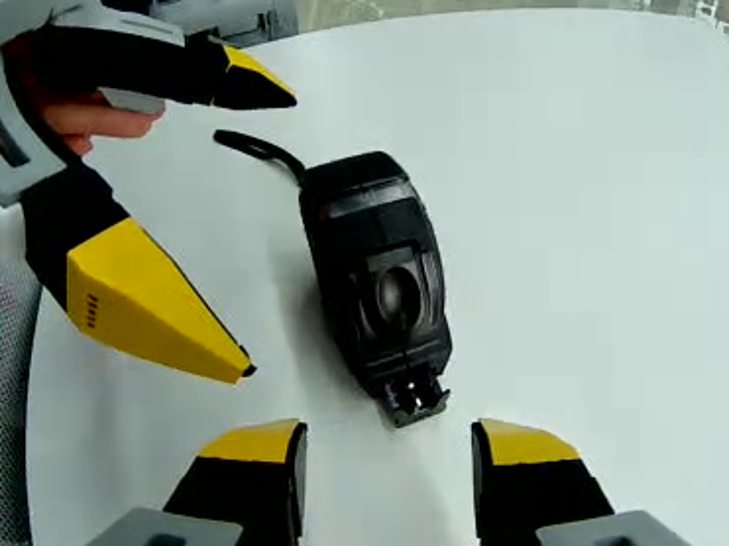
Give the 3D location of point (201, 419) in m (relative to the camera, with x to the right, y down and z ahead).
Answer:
(-0.079, 0.073, 0.184)

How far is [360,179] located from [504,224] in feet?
0.415

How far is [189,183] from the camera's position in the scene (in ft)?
0.962

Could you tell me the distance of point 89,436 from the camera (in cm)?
17.6

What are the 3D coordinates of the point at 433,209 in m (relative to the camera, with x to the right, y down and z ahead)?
(0.043, -0.040, 0.259)

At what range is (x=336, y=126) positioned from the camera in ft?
1.063

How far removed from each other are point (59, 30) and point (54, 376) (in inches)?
7.60

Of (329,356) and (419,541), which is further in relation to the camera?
(329,356)

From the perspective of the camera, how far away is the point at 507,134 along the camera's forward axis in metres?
0.304

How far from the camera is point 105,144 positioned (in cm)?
34.8

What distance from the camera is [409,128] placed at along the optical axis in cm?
31.4

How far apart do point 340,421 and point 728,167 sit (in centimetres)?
39.2

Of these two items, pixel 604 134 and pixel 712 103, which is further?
pixel 712 103

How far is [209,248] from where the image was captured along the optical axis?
25.2 centimetres

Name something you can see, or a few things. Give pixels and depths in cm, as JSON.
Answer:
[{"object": "end hook", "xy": [413, 403], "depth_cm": 17.2}, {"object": "tape measure", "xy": [382, 273], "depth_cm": 14.6}]

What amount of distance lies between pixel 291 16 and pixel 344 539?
39.56 inches

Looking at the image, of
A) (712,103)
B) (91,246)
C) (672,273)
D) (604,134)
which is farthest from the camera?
(712,103)

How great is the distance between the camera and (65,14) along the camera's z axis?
4.30 inches
